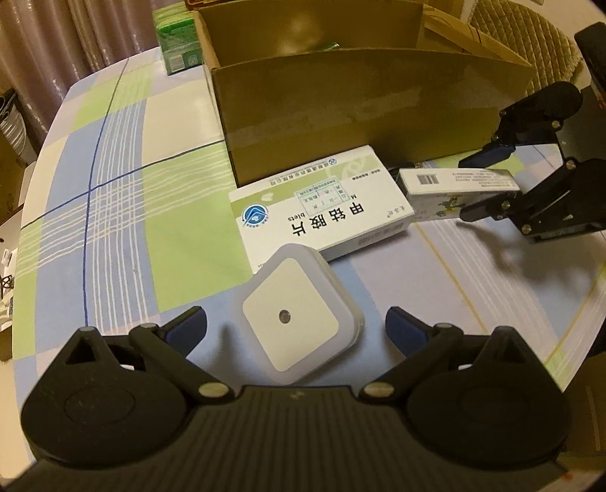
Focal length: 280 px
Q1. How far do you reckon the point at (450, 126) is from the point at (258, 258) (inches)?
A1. 8.8 inches.

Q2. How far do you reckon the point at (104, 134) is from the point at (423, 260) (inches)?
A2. 15.9 inches.

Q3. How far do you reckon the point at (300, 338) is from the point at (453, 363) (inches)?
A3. 3.1 inches.

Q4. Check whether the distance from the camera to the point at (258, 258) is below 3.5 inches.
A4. No.

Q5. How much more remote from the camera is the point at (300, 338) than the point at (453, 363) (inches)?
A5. 2.4 inches.

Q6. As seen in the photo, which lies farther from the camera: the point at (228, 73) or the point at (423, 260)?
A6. The point at (423, 260).

